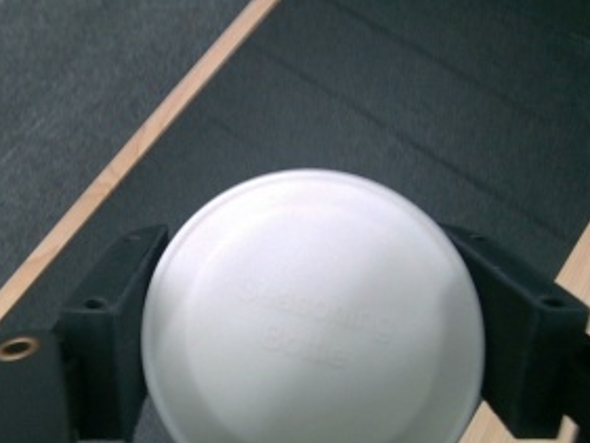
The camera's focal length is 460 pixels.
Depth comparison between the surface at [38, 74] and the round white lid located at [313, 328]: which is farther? The surface at [38, 74] is further.
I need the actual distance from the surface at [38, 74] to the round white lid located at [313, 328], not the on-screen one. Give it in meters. They're about 1.485 meters apart.
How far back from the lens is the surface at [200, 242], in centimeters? About 8.4 centimeters.
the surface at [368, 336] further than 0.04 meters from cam Yes.
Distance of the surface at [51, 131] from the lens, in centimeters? Its depth is about 121.1 centimeters.
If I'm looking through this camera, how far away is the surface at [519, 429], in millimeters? About 80 millimeters from the camera.
